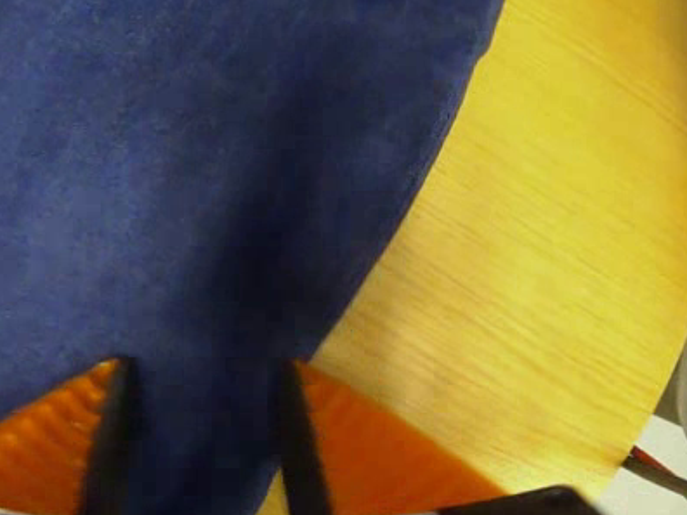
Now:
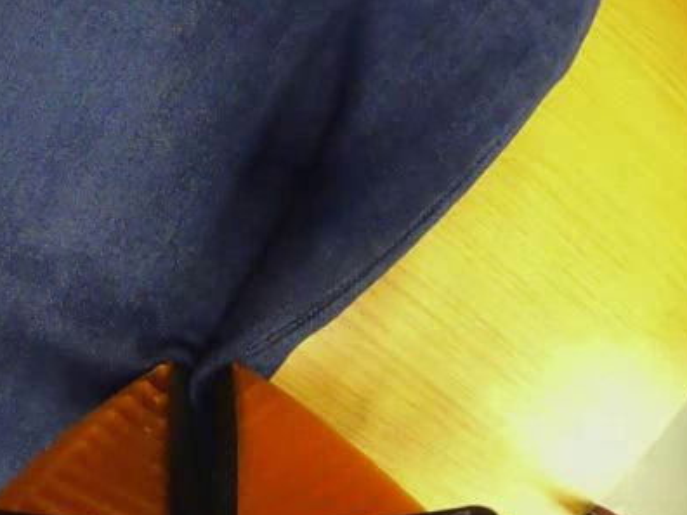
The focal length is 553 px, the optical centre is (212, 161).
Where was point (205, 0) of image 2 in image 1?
[170, 19]
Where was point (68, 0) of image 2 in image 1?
[50, 28]
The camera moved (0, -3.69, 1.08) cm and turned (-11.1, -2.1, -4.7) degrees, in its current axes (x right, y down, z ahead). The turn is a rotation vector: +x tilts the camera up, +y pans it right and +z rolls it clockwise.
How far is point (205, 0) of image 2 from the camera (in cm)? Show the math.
Match in image 1: (170, 19)
Lens distortion: too large to triangulate
Estimated depth ≈ 16.3 cm
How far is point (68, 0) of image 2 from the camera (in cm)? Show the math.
Match in image 1: (50, 28)
Lens distortion: too large to triangulate
Estimated depth ≈ 16.7 cm
